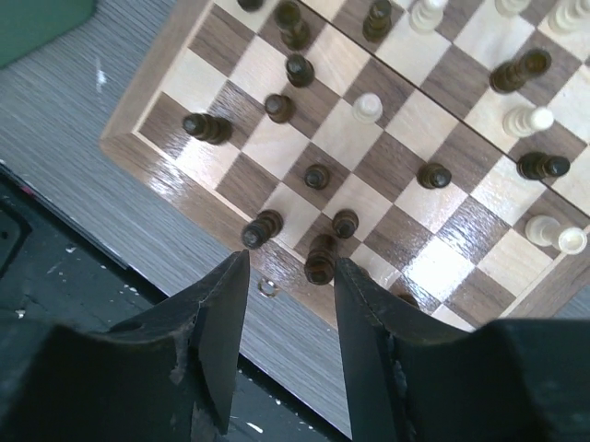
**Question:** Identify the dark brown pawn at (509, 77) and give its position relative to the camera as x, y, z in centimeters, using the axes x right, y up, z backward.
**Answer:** (10.7, 7.2, -17.9)

